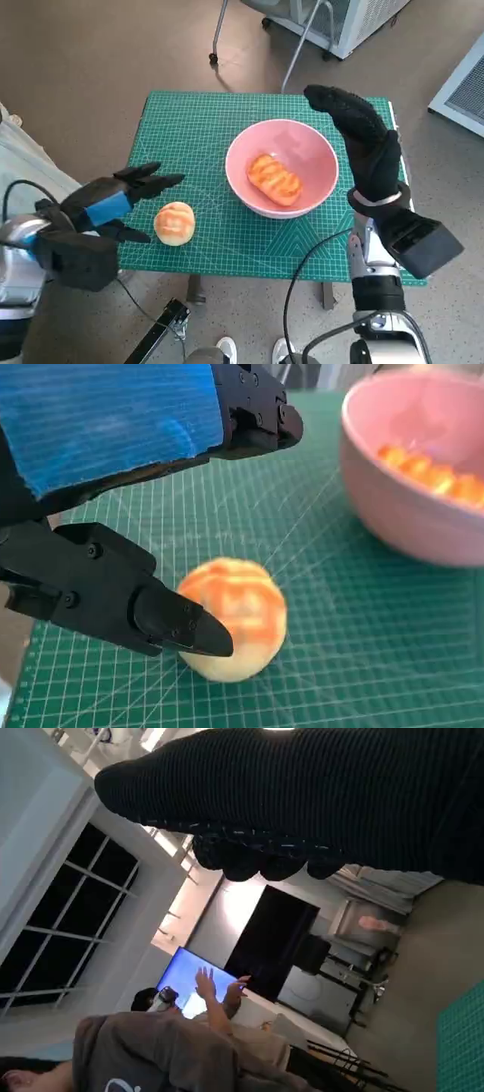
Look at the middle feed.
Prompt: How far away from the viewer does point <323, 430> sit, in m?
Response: About 0.433m.

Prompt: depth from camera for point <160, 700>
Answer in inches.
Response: About 8.3in.

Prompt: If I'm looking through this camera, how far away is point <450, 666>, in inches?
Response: About 9.6in.

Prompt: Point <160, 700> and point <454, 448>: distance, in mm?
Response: About 330mm.

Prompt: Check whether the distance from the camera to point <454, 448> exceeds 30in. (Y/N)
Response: N.

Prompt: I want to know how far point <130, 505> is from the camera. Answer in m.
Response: About 0.321m.

